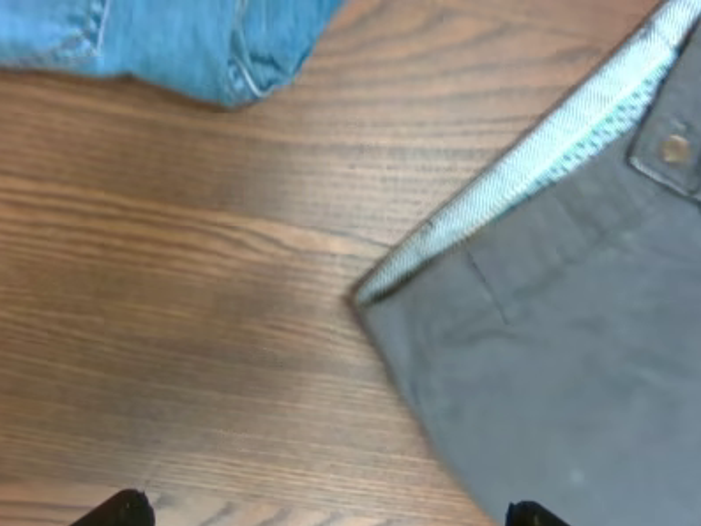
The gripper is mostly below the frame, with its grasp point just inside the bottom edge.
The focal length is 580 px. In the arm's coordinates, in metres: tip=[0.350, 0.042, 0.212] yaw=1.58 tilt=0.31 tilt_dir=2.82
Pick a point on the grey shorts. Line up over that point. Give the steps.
Grey shorts: at (631, 309)
Where the gripper would land: (288, 313)
Offset right in the image ≈ 0.200 m
Offset up in the image ≈ 0.001 m
Image right, in the arm's axes = (cos(yaw), sin(yaw)) = (cos(1.58), sin(1.58)) = (-0.009, 1.000)
Image up, in the arm's axes = (-sin(yaw), cos(yaw)) = (-1.000, -0.009)
Move = offset right · image right + offset up · image up = 0.200 · (-0.009, 1.000) + 0.001 · (-1.000, -0.009) = (-0.003, 0.200) m
New position = tip + move = (0.350, 0.042) + (-0.003, 0.200) = (0.347, 0.242) m
Length of the move = √((-0.003)² + 0.200²) = 0.200 m
Already lined up (within 0.02 m)? 0.200 ≥ 0.02, so no
